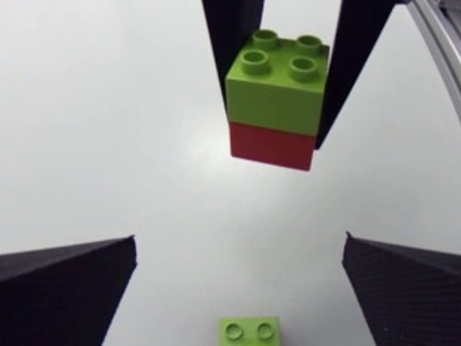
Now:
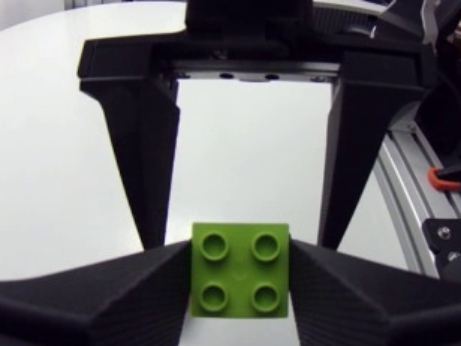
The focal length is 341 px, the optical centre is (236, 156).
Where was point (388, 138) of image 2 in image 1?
[440, 15]
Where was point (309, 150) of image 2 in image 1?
hidden
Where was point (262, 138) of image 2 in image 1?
[308, 18]
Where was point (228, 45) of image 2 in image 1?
out of view
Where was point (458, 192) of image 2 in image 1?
out of view
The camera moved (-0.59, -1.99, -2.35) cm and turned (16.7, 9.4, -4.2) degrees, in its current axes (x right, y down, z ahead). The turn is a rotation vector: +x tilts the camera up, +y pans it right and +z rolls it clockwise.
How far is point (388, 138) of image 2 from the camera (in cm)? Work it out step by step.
In image 1: (440, 15)
Lens distortion: too large to triangulate
Depth by eye ≈ 39.1 cm
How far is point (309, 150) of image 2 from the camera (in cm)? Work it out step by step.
In image 1: hidden, so can't triangulate
Depth by eye ≈ 41.9 cm
